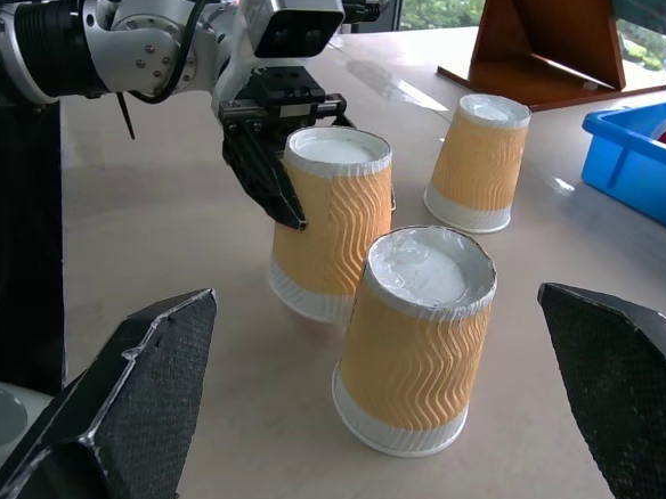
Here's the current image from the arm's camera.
Can you tell how much farther the camera is from the surface at (438,481) than from the surface at (145,438)?
(1) 131 millimetres
(2) 497 millimetres
(3) 968 millimetres
(4) 255 millimetres
(1) 131 millimetres

How far from the surface at (145,438) is the surface at (344,75)?
(1) 623 millimetres
(2) 1102 millimetres
(1) 623 millimetres

Tell which is farther away: the surface at (601,232) or the surface at (344,75).
(1) the surface at (344,75)
(2) the surface at (601,232)
(1) the surface at (344,75)

